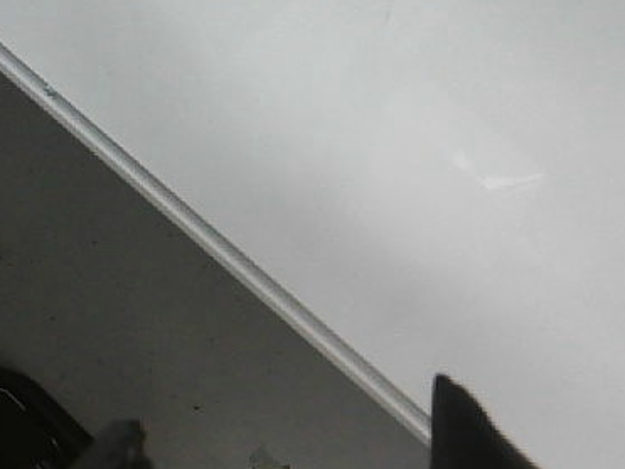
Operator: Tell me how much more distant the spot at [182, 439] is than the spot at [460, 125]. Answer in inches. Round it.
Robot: approximately 30 inches
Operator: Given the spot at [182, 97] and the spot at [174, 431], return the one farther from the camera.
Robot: the spot at [174, 431]
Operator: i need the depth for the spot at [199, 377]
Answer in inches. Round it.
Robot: approximately 45 inches
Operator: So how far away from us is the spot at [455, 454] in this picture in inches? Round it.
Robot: approximately 4 inches
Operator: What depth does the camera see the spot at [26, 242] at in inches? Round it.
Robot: approximately 46 inches
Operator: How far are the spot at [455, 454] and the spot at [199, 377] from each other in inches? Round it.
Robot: approximately 42 inches
